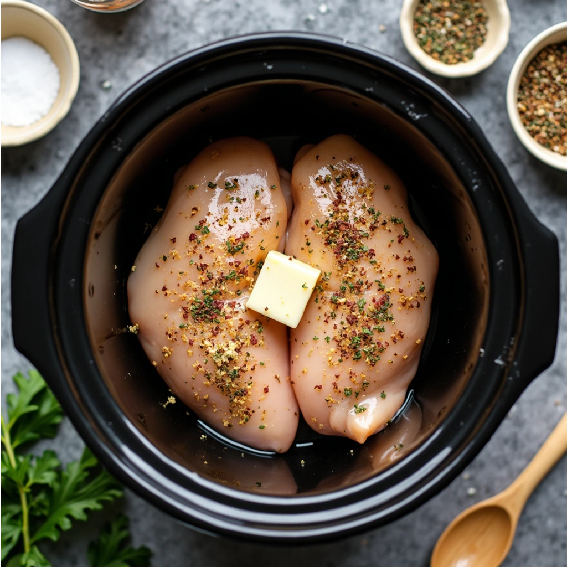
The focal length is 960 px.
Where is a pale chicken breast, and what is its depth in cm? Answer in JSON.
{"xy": [216, 294], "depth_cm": 60.1}
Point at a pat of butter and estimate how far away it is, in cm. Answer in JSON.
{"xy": [283, 288], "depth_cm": 59.5}
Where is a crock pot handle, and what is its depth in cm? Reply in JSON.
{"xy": [37, 283], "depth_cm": 53.7}
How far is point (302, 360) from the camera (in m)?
0.617
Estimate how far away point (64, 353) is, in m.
0.548
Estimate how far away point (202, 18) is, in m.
0.682
